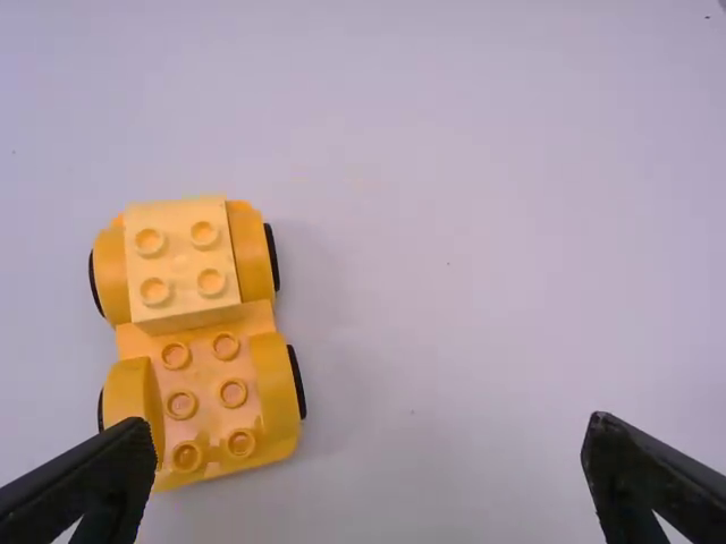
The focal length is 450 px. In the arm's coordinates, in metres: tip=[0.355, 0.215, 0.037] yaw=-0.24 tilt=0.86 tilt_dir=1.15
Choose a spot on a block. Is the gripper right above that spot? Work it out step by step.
Block: pixel (177, 243)
Spot straight below the gripper: (327, 448)
Gap right in the picture ≈ -0.052 m
Gap up in the picture ≈ 0.058 m
Picture right, in the arm's axes = (cos(yaw), sin(yaw)) = (cos(-0.24), sin(-0.24)) = (0.971, -0.238)
Picture up, in the arm's axes = (-sin(yaw), cos(yaw)) = (0.238, 0.971)
Move = gap right × picture right + gap up × picture up = -0.052 × (0.971, -0.238) + 0.058 × (0.238, 0.971) = (-0.037, 0.069) m
New position = tip + move = (0.355, 0.215) + (-0.037, 0.069) = (0.318, 0.284) m
Length of the move = √((-0.037)² + 0.069²) = 0.078 m
Lined up (within 0.02 m)? 0.078 ≥ 0.02, so no
